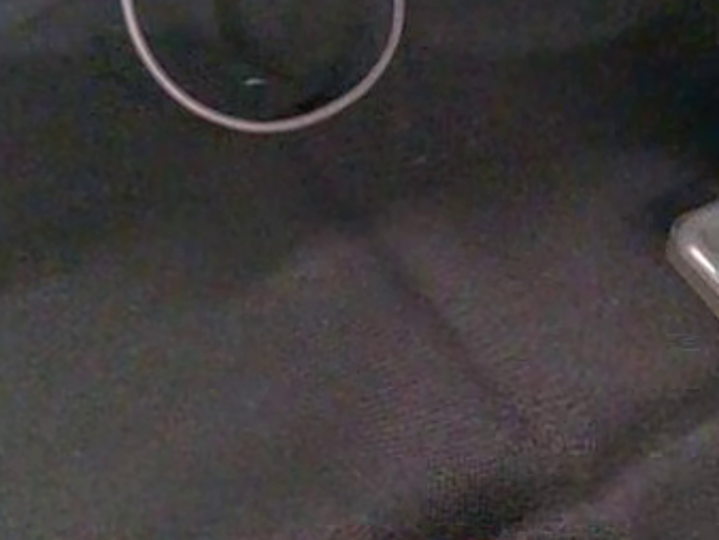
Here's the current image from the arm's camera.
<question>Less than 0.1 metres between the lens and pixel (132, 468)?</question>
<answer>No</answer>
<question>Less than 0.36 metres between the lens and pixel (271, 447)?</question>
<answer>Yes</answer>
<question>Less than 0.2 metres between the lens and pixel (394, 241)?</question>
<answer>No</answer>
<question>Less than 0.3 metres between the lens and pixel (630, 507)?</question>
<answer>Yes</answer>
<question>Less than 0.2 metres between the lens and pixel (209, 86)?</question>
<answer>No</answer>
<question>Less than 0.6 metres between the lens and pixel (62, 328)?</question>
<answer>Yes</answer>
